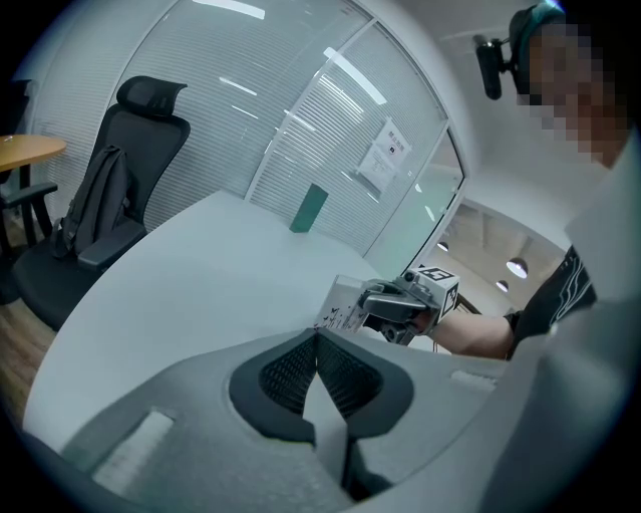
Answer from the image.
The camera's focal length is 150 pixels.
The distance between the lens and the surface at (391, 131) is 83.6cm.
The distance from the surface at (309, 175) to the surface at (256, 320) is 86.0cm.
The Euclidean distance from the surface at (391, 131) to the surface at (200, 228) measures 127.2cm.
In camera coordinates, the surface at (200, 228) has a depth of 33.7cm.
Between the surface at (309, 175) and the surface at (416, 223), the nearer to the camera turns out to be the surface at (309, 175).
Depth-wise, of the surface at (238, 141) and the surface at (256, 320), the nearer is the surface at (256, 320).
The estimated depth of the surface at (204, 132) from the camera is 51.9cm.
